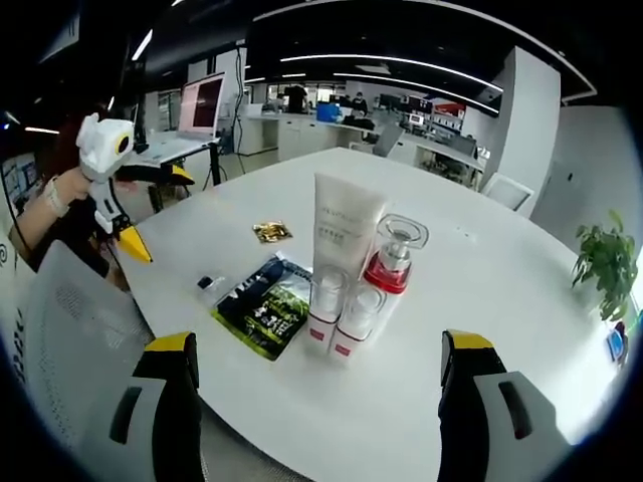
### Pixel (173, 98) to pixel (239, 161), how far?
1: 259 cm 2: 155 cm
1

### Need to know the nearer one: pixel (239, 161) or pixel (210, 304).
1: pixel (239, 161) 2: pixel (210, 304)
2

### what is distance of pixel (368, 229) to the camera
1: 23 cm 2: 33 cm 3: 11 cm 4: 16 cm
4

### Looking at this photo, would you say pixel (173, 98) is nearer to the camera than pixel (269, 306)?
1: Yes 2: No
2

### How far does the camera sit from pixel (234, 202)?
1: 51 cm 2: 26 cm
1

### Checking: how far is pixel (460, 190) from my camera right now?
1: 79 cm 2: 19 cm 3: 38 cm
1

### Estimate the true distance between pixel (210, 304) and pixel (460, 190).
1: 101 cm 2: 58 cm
1

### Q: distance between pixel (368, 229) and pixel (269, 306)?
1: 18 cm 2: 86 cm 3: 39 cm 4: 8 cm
1

